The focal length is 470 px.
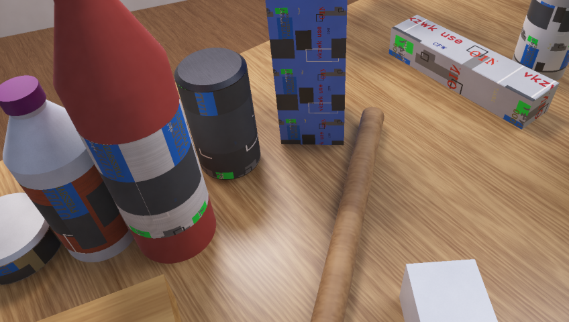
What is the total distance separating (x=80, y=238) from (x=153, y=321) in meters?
0.111

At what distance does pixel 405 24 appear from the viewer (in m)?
0.597

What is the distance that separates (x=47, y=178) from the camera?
1.144ft

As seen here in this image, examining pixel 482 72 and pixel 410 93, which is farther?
pixel 410 93

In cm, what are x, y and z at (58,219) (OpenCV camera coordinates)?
(-18.5, 4.8, 38.4)

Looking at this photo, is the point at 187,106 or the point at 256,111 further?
the point at 256,111

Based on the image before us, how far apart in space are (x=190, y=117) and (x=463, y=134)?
0.955ft

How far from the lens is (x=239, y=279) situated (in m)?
0.407

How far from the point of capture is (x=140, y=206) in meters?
0.364

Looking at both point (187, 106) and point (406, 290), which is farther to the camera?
point (187, 106)

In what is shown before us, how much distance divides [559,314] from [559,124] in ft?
0.757

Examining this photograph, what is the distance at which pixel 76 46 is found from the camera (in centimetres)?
27.6

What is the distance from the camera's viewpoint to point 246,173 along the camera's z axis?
0.486m

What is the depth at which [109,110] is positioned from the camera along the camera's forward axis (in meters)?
0.294

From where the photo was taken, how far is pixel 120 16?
283 millimetres

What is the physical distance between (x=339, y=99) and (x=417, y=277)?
0.646ft

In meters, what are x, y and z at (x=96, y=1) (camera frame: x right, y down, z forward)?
(-0.109, -0.092, 0.271)
